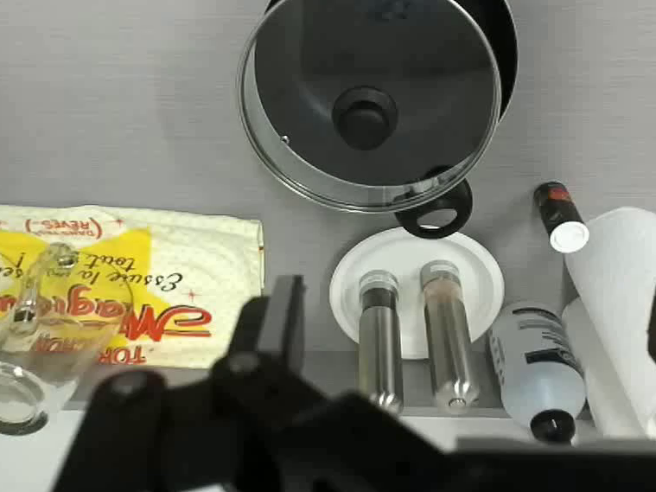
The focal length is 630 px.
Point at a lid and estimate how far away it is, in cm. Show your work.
Location: (367, 69)
Edges: (239, 92), (499, 92)
Apparent span = 499 - 239 = 260 px
Physical span: about 24.2 cm
Depth = focal length * physical span / apparent span = 630 * 24.2 / 260 = 58.6 cm
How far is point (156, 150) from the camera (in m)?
0.75
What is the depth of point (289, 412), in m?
0.10
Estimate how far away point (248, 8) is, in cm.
65.5
